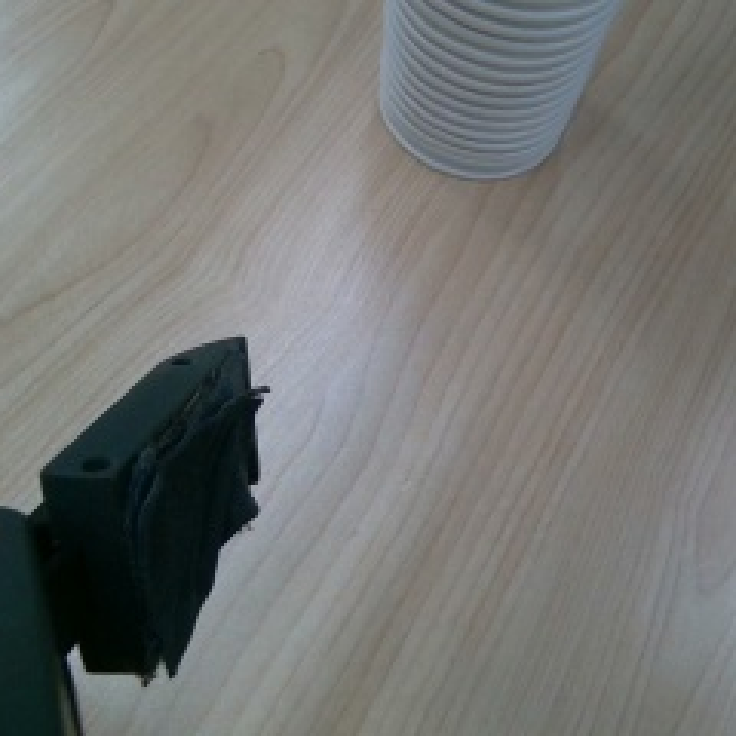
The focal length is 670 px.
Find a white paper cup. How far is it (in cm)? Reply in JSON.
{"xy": [489, 59], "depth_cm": 19.4}
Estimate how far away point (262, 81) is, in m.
0.247
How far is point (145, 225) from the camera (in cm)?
21.9
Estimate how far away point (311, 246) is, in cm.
22.5
